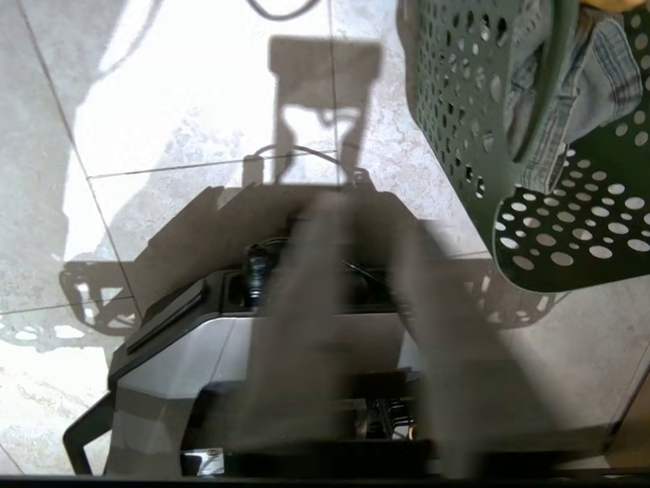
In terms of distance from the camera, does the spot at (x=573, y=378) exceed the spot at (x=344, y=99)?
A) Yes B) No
A) Yes
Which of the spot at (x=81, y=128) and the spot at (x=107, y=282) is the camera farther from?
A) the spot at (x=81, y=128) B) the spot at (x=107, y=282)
B) the spot at (x=107, y=282)
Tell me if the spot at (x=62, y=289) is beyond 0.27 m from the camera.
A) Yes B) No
A) Yes
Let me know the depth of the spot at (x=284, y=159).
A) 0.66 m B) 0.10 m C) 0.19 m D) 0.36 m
A) 0.66 m
